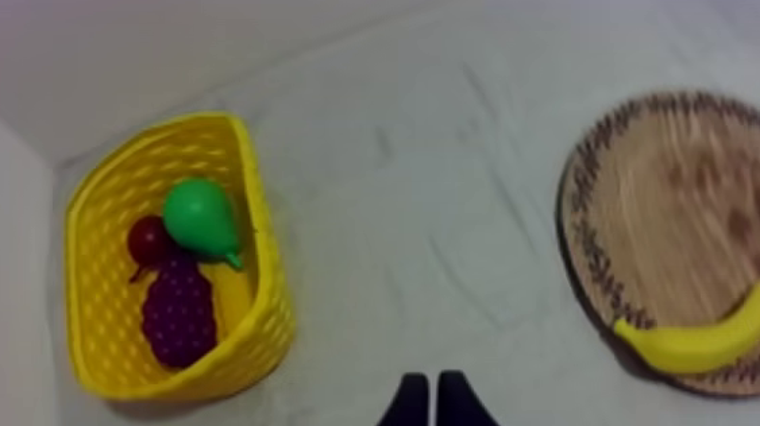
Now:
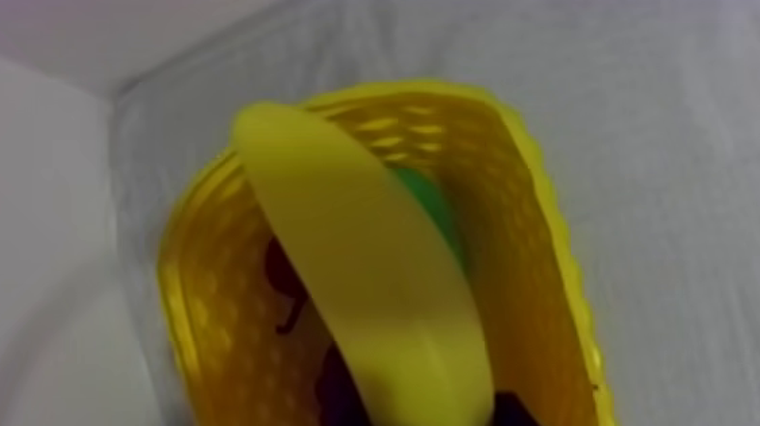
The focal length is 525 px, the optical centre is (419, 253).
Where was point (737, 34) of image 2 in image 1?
[446, 106]
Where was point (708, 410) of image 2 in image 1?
[430, 351]
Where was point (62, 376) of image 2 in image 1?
[4, 329]
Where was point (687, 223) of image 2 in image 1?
[402, 224]
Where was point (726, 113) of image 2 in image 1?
[433, 154]
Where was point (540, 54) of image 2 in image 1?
[316, 143]
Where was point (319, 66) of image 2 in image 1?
hidden
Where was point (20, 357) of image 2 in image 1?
out of view
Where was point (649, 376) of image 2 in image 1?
[379, 328]
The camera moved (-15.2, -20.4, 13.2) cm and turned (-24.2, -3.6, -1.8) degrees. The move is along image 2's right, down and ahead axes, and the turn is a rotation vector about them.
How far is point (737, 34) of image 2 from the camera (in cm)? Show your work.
Same point in image 1: (446, 106)
Lens distortion: too large to triangulate
Depth ≈ 28.6 cm
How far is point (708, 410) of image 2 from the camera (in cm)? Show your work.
Same point in image 1: (430, 351)
Lens distortion: too large to triangulate
Depth ≈ 29.3 cm
